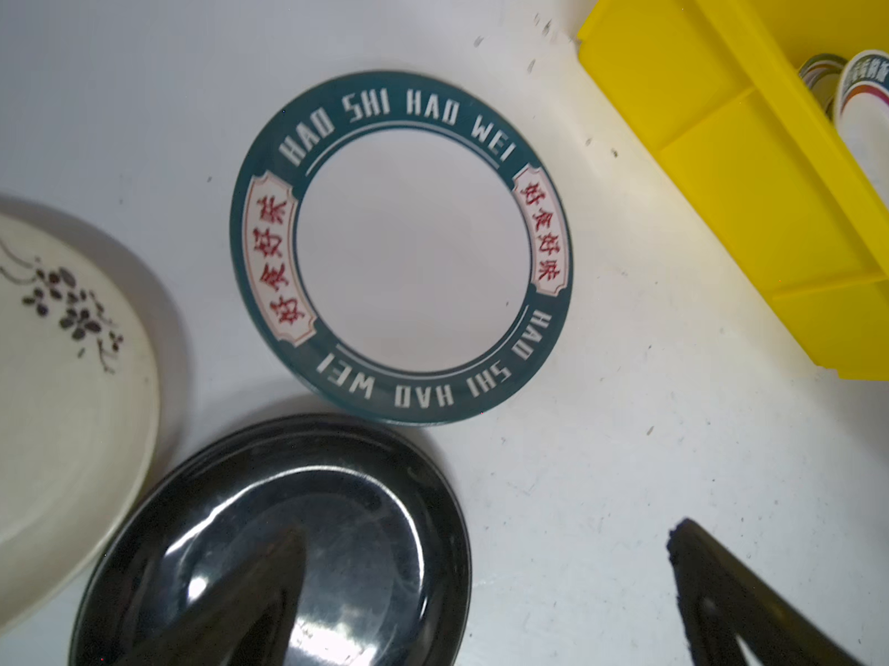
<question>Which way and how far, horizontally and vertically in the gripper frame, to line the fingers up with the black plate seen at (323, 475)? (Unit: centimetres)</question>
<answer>Left 7.2cm, then down 4.5cm</answer>
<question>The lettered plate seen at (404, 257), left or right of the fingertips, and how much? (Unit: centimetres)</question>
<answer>Left 4.2cm</answer>
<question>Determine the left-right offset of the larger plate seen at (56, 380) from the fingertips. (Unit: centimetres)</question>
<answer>Left 16.6cm</answer>
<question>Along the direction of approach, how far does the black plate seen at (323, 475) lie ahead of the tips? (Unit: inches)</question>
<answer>2.5in</answer>
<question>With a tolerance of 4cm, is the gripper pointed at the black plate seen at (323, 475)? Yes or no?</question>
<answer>No</answer>
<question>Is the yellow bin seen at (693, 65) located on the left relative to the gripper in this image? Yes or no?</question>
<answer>No</answer>
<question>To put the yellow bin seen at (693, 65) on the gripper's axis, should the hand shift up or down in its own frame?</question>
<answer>Up</answer>
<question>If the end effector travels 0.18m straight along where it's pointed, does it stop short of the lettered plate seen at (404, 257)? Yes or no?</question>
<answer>No</answer>
